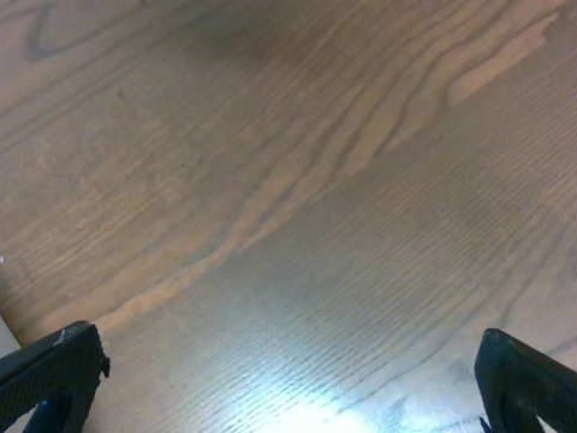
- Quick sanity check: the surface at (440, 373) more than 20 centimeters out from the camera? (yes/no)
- yes
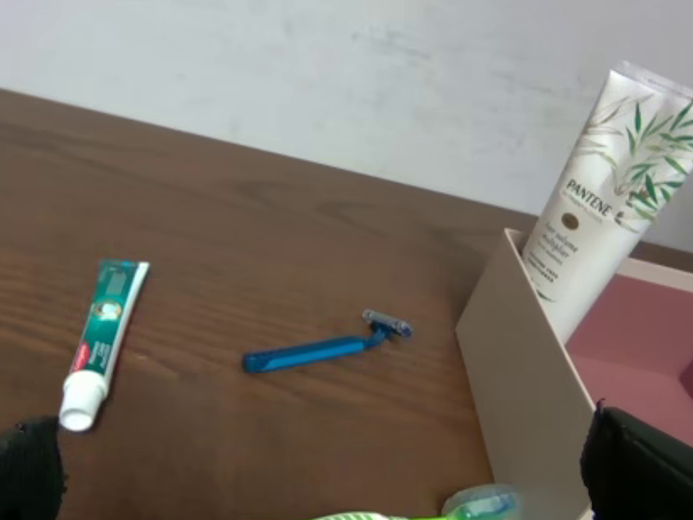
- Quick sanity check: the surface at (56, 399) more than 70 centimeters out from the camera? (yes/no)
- no
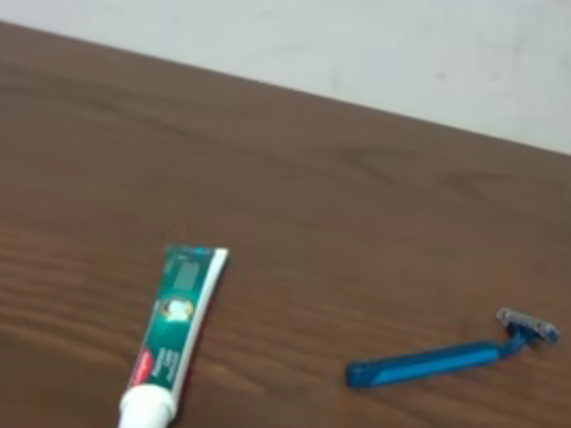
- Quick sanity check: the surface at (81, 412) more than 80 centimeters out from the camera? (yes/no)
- no
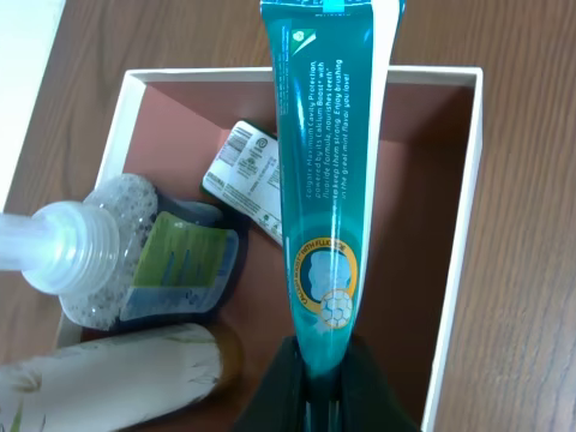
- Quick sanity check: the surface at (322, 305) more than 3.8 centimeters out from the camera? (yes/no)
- yes
